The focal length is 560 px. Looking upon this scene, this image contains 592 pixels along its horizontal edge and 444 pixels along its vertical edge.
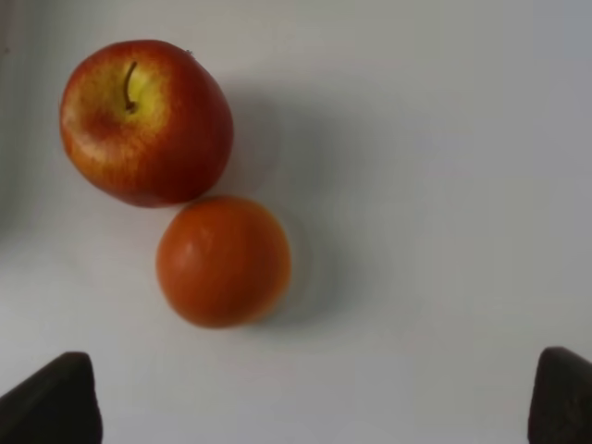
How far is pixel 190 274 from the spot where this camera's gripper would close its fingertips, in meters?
0.138

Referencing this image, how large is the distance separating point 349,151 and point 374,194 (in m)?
0.028

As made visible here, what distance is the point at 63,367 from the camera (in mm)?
108

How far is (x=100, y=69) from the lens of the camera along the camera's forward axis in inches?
10.07

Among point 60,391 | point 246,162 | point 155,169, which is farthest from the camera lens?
point 246,162

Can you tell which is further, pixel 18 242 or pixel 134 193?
pixel 18 242

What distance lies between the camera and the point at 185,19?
0.325 m

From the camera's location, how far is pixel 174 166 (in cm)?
24.7

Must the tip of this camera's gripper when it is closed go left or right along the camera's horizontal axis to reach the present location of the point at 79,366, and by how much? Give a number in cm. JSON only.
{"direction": "left", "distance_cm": 4.7}

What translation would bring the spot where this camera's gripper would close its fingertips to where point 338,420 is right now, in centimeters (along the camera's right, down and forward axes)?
(1.8, 6.7, 16.3)

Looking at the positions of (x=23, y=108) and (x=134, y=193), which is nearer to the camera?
(x=134, y=193)

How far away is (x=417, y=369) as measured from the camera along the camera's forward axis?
0.283 m

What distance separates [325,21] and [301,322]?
169 mm

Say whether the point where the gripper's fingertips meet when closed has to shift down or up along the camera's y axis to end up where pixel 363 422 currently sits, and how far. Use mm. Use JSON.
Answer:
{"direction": "down", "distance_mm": 68}

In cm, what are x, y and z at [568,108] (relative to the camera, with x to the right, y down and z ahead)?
(14.5, -6.2, 29.7)

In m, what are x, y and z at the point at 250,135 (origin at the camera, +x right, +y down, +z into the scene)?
(-0.025, -0.051, 0.311)

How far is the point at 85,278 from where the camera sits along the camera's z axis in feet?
1.005

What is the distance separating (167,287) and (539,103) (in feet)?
0.704

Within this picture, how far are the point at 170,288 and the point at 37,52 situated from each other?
0.581 feet

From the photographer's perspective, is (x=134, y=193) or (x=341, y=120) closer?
(x=134, y=193)

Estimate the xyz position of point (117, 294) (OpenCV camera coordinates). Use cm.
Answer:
(-9.5, 3.7, 30.4)

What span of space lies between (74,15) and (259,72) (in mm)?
117

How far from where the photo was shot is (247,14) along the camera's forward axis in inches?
12.70

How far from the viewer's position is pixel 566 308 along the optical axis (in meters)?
0.282

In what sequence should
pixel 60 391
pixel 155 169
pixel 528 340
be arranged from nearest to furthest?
pixel 60 391, pixel 155 169, pixel 528 340

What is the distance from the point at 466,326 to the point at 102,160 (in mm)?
193

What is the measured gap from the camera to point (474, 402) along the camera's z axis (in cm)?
27.9
